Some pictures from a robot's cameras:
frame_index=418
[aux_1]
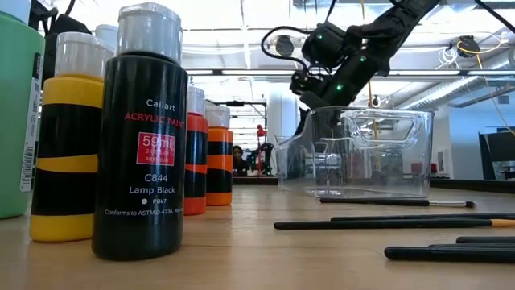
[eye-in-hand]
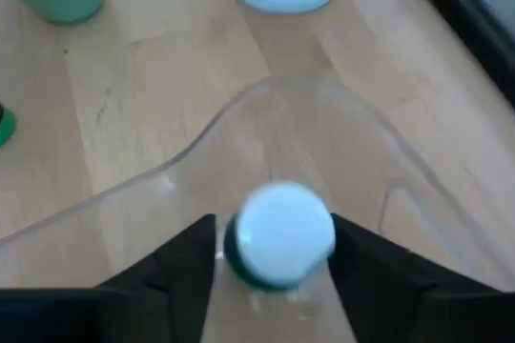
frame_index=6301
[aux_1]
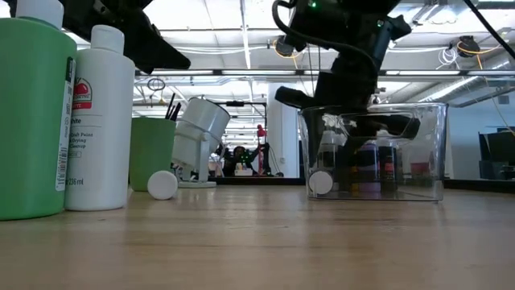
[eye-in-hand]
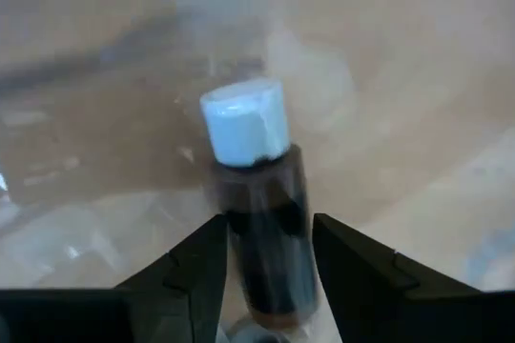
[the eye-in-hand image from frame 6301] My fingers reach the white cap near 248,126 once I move 8 mm to the left, 37 mm up and 8 mm back.
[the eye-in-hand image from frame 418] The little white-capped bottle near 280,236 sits 26 mm from the gripper's fingertips.
